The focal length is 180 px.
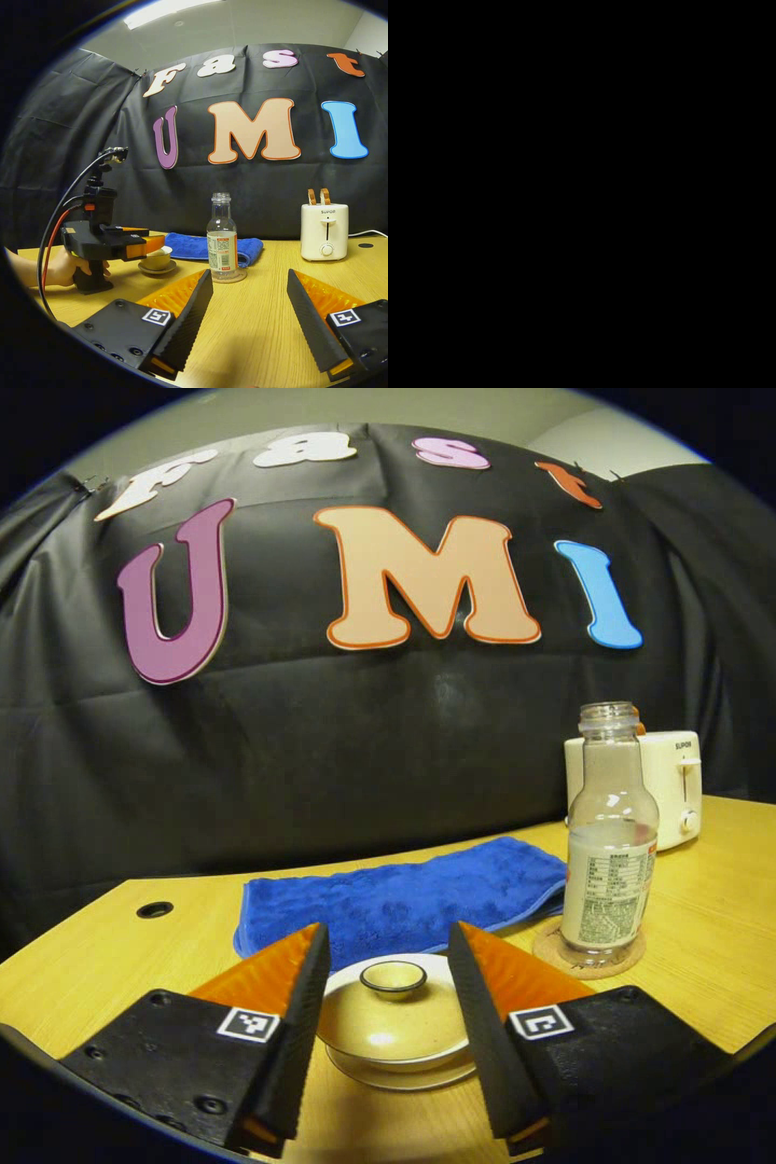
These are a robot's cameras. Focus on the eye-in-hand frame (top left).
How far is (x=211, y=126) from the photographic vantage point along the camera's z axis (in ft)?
2.353

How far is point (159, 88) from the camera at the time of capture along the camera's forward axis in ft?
3.112

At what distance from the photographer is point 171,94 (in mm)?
874

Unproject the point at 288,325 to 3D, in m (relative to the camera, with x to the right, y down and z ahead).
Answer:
(0.104, 0.209, 0.144)

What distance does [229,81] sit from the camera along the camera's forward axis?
0.697 m

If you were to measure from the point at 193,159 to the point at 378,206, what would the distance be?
2.700ft

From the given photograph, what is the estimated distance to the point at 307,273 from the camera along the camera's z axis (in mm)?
292

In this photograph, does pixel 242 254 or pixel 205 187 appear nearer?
pixel 242 254

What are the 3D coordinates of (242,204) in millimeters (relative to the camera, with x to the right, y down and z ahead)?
(190, 48, 659)

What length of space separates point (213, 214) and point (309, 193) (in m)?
0.302

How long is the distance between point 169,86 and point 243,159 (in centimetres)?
76.9

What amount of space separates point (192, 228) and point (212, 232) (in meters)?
0.478

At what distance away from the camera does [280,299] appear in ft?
0.721

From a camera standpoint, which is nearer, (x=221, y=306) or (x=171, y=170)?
(x=221, y=306)

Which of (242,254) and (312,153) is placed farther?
(312,153)

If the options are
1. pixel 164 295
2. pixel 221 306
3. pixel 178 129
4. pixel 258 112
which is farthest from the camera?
pixel 178 129

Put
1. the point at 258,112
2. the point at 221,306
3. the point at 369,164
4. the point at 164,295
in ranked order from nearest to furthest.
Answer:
the point at 164,295 < the point at 221,306 < the point at 369,164 < the point at 258,112

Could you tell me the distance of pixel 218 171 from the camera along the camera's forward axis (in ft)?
2.292

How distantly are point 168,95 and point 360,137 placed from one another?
3.379 ft

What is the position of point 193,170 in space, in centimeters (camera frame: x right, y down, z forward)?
(-0.4, -11.6, 75.9)

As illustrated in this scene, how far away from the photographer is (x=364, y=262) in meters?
0.238

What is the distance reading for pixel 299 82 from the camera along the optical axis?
52.2cm

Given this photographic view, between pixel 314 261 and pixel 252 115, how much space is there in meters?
0.661
